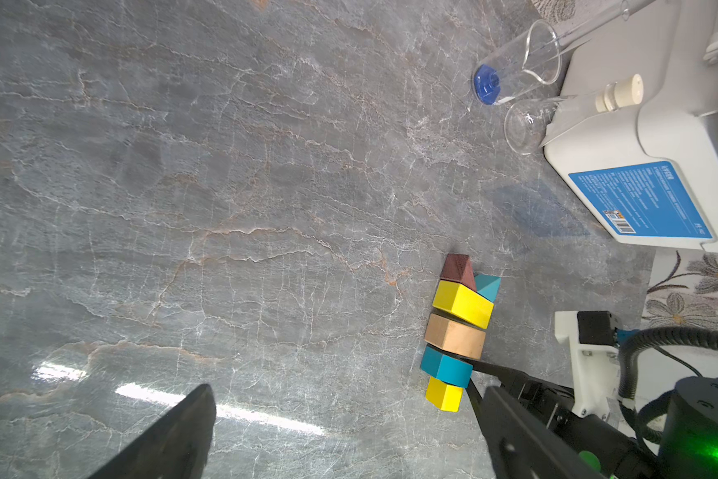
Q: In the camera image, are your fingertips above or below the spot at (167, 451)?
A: Above
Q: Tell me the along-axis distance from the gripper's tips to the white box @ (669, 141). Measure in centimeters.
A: About 24.0 cm
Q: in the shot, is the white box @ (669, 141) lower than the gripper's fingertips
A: No
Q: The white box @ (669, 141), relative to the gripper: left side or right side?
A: Right
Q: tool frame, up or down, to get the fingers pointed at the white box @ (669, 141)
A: Up
